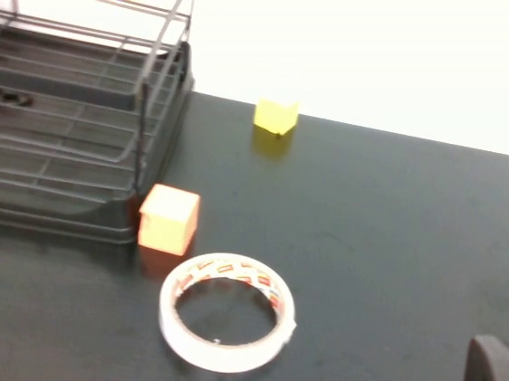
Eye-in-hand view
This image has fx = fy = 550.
**What's nearer the camera in this picture, the rack at (63, 165) or the tape roll at (214, 357)?**
The tape roll

**I'd like to know the width of the yellow cube at (276, 118).**
3.4 cm

**What width must the gripper clear to close on the tape roll at (214, 357)?**
9.4 cm

**How far from the camera would you say the yellow cube at (276, 118) is?**
60.8 cm

**I'd like to know the distance between the yellow cube at (276, 118) and the tape roll at (214, 357).**
32.0 cm

**Need to know how long the yellow cube at (276, 118) is before moving on.**
5.0 cm

